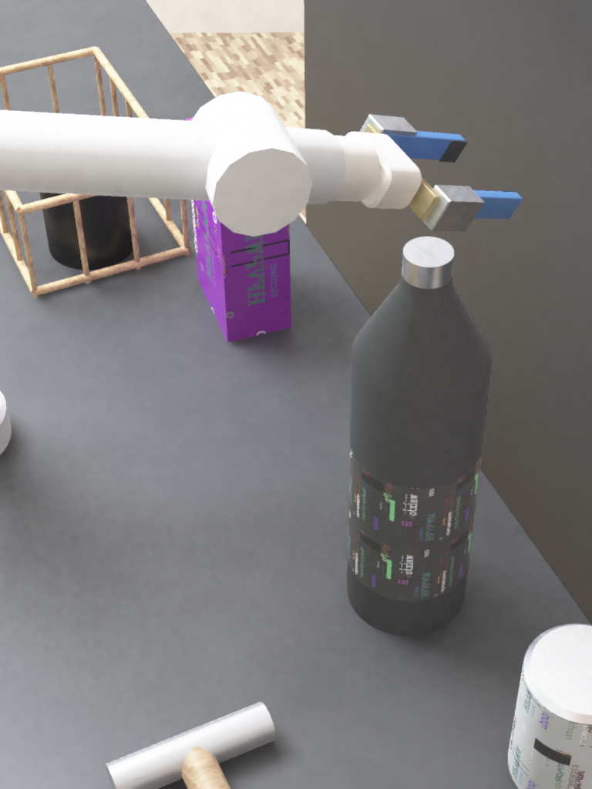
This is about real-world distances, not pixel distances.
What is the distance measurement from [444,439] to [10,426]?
435 millimetres

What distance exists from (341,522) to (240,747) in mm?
224

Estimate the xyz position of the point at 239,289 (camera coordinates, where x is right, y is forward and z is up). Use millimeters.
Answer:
(-49, 1180, 92)

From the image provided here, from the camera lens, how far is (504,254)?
62.80 inches

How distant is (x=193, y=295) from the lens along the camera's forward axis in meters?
1.266

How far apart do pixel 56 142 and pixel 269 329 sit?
1.215 feet

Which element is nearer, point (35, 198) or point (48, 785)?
point (48, 785)

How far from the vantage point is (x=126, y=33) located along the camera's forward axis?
164.0 cm

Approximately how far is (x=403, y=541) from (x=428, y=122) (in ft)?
2.978

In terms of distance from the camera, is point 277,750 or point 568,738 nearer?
point 568,738

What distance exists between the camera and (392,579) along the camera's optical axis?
93.5cm

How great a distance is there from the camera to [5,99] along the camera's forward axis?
140.1 cm

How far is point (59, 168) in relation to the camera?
898 mm

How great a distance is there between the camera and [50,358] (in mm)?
1203

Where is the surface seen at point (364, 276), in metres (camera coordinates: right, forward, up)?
(0.105, 2.060, 0.179)

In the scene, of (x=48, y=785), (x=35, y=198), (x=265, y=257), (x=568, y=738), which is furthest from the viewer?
(x=35, y=198)

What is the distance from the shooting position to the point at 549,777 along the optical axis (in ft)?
2.769

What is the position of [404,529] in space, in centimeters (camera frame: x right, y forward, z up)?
(7.2, 89.8, -9.0)

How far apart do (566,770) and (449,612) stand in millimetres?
169

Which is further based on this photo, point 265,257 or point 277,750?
point 265,257

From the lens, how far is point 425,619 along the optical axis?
96.4 cm

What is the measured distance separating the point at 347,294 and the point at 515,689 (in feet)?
1.482

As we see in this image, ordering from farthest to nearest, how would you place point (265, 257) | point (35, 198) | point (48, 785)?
point (35, 198) > point (265, 257) > point (48, 785)
